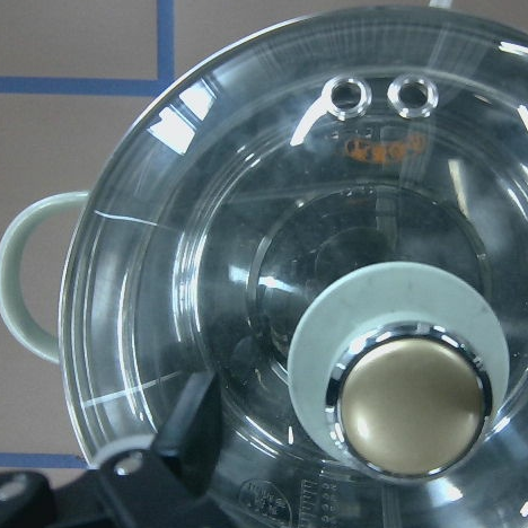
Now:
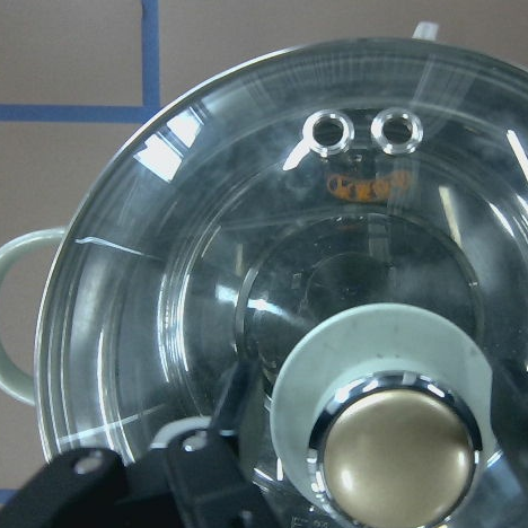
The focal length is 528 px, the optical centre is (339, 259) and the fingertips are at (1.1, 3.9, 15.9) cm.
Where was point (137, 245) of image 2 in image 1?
[152, 217]
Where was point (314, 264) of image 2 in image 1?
[323, 239]
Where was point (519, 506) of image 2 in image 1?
[526, 467]
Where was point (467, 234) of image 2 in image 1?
[475, 206]
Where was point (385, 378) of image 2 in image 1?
[400, 328]
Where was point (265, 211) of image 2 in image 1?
[278, 184]
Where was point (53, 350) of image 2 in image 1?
[76, 315]
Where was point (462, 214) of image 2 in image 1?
[470, 187]
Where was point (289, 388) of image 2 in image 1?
[306, 343]
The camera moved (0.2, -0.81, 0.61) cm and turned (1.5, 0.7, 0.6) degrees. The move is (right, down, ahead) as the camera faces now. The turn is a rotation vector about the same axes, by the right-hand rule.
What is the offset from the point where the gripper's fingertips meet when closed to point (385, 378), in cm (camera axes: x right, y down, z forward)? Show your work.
In image 1: (400, 328)
Lens distortion: small
With the camera's turn undone = (400, 328) rotated by (-1.5, -0.7, -0.6) degrees = (394, 341)
Disparity in y = 341 − 378 = -37 px
Pixels from centre = 341 − 259 = 82 px
Depth = (focal length × move down − pixels from centre × move ahead) / disparity = (528 × (-0.81) − 82 × 0.61) / (-37) = (-427.68 − 50.02) / (-37) = -477.7 / (-37) = 12.9 cm
Right of the camera = (x − centre x) × depth / focal length = (385 − 339) × 12.9 / 528 = 1.1 cm
Down from the camera = (y − centre y) × depth / focal length = (378 − 259) × 12.9 / 528 = 2.9 cm
From the fingertips = (right, down, depth) − fingertips = (1.1, 2.9, 12.9) − (1.1, 3.9, 15.9) = (0.0, -1.0, -3.0) cm
If I closed now, would that point be between the fingertips? maybe
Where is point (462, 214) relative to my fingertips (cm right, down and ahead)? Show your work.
In image 1: (470, 187)
Lens distortion: small, but the parallax is too slight for a reliable depth
Depth ≈ 21.0 cm
Right of the camera = (x − centre x) × depth / focal length = (462 − 339) × 21.0 / 528 = 4.9 cm
Down from the camera = (y − centre y) × depth / focal length = (214 − 259) × 21.0 / 528 = -1.8 cm
From the fingertips = (right, down, depth) − fingertips = (4.9, -1.8, 21.0) − (1.1, 3.9, 15.9) = (3.8, -5.7, 5.1) cm
If I closed now, would that point be between the fingertips? no
